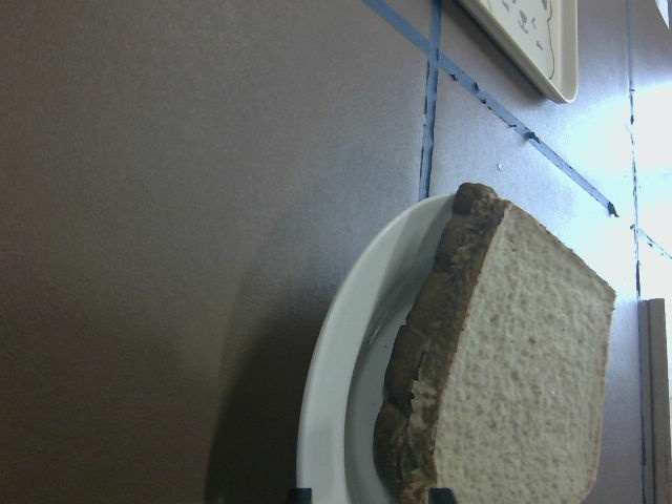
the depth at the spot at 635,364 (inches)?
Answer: 19.4
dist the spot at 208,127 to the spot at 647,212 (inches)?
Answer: 22.5
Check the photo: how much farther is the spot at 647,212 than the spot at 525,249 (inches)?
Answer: 14.8
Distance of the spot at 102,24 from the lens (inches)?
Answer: 5.8
